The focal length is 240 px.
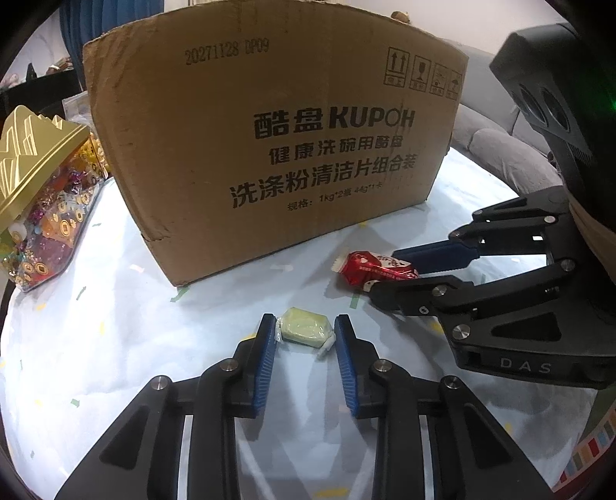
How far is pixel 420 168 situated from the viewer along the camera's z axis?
0.537ft

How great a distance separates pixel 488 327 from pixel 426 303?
0.132ft

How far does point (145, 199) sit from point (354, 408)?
12.1 centimetres

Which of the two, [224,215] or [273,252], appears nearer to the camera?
[224,215]

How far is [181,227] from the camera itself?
0.109m

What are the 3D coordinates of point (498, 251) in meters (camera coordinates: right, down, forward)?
(0.118, -0.006, 0.109)

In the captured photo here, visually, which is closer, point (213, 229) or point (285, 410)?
point (285, 410)

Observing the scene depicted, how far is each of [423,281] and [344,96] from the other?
9.9 centimetres

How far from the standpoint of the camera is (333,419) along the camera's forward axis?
97 millimetres

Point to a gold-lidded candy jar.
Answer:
(42, 200)

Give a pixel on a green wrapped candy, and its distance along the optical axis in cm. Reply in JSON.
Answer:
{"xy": [304, 328], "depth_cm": 11.8}

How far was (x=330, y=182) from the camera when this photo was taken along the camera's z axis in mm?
136

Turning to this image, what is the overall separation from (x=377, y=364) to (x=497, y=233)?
10.2 cm

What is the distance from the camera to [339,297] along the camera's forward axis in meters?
0.142

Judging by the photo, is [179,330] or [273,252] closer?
[179,330]

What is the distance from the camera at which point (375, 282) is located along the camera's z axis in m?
0.130

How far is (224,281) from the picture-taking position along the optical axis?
146mm

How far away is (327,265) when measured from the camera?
15.7 cm

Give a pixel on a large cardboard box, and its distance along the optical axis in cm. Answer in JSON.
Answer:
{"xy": [270, 146], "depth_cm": 10.1}

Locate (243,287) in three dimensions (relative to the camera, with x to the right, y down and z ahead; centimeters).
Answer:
(-3.8, 1.6, 14.4)
